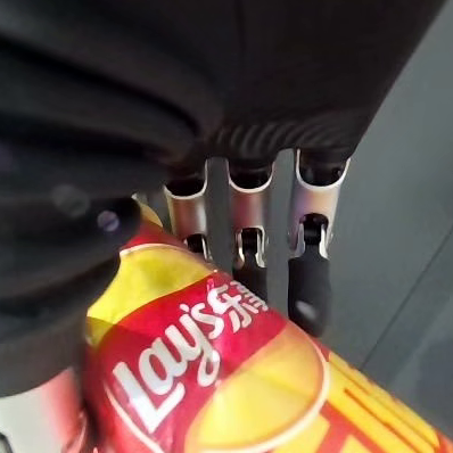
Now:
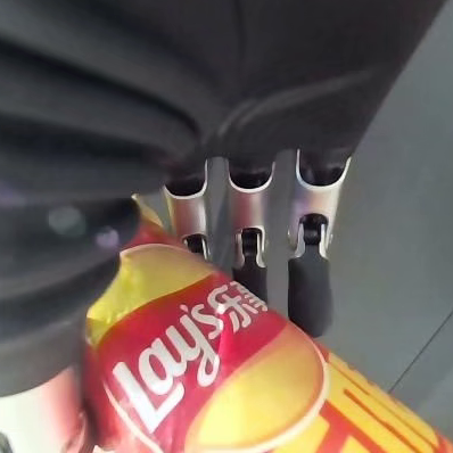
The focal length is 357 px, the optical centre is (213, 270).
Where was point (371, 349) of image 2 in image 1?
hidden
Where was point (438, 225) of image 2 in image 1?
[337, 281]
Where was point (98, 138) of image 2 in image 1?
on the gripper
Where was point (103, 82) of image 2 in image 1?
on the gripper
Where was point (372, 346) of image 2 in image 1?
hidden
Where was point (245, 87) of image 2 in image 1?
on the gripper
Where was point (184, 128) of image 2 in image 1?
on the gripper
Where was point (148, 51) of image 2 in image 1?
on the gripper
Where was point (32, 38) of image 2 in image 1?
on the gripper
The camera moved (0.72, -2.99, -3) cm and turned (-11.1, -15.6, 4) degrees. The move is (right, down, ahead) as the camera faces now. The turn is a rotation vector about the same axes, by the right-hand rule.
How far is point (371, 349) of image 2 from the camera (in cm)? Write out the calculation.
In image 1: hidden, so can't triangulate
Depth ≈ 50.6 cm
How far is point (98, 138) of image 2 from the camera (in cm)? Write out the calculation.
In image 1: it moves with the camera, so can't triangulate
Depth ≈ 5.9 cm
